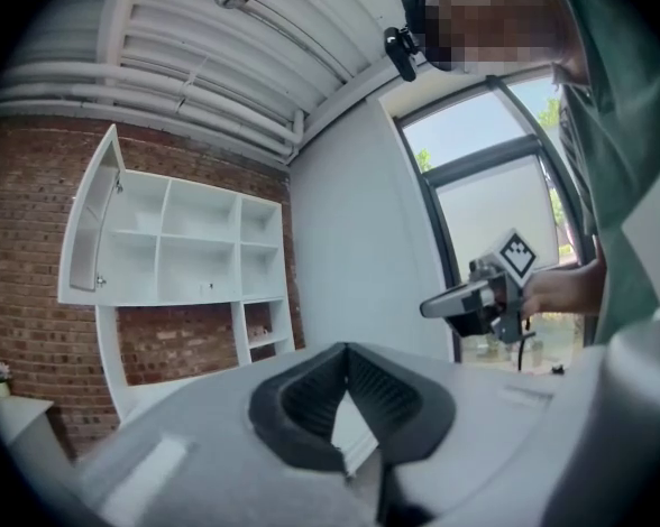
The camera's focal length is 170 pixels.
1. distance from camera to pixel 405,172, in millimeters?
869
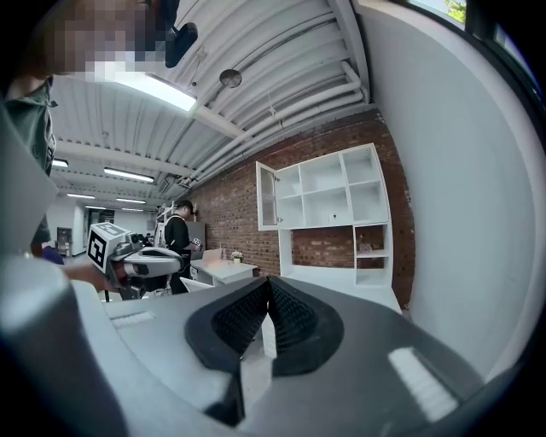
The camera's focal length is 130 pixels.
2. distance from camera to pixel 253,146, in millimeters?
1855
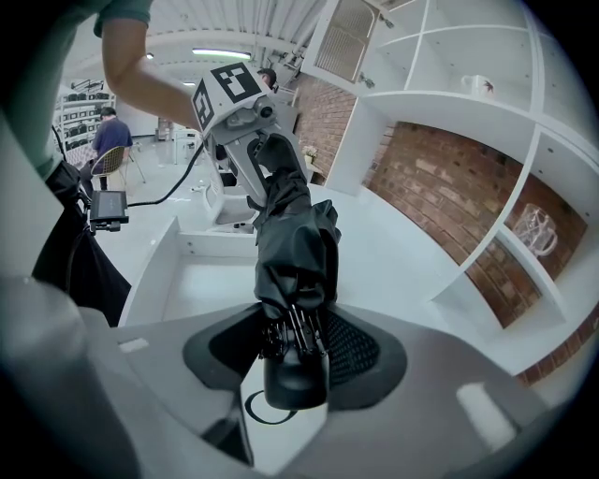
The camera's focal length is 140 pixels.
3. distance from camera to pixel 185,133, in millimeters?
2463
